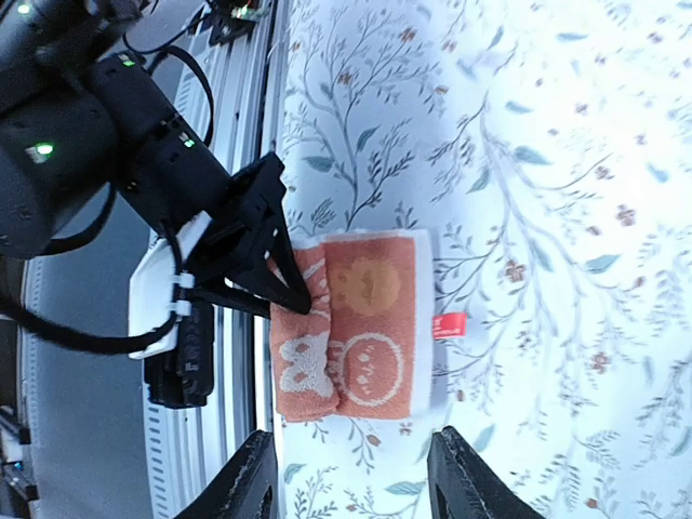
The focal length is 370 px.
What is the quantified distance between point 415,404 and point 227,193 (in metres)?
0.178

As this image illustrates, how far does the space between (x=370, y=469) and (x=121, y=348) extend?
0.652 ft

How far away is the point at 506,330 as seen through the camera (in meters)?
0.229

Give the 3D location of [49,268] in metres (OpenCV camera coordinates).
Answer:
(-0.501, 0.020, 0.478)

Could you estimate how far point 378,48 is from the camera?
32.1cm

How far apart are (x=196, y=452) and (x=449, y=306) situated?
265mm

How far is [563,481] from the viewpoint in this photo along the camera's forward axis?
0.188m

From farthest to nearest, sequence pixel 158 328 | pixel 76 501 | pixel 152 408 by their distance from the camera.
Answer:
pixel 76 501
pixel 152 408
pixel 158 328

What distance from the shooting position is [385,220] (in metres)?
0.278

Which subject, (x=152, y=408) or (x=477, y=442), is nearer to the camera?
(x=477, y=442)

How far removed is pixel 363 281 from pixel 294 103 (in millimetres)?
199

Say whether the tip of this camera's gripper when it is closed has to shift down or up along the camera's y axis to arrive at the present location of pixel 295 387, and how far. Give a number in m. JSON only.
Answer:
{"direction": "down", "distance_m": 0.030}

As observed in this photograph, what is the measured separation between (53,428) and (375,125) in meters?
0.618

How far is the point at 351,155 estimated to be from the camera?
0.303 meters

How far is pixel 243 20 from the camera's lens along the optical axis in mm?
401

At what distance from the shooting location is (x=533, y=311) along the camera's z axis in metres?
0.225

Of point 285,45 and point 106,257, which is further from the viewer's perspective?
point 106,257

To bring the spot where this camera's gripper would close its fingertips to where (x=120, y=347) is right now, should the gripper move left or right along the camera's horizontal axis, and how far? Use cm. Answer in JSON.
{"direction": "left", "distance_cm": 8.7}

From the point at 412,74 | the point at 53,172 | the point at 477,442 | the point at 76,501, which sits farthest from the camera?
the point at 76,501

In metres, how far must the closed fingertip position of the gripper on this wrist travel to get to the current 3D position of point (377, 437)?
0.170

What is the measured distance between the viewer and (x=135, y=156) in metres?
0.162

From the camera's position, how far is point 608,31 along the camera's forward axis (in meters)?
0.238

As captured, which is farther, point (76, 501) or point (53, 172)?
point (76, 501)

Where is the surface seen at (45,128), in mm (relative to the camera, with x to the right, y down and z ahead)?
(-113, -48, 100)

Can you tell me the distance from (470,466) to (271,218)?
0.178 metres

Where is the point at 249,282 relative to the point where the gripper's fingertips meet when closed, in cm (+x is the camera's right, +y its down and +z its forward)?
(-5.7, -3.7, 11.1)

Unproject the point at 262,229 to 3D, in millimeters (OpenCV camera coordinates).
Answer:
(-49, -15, 206)
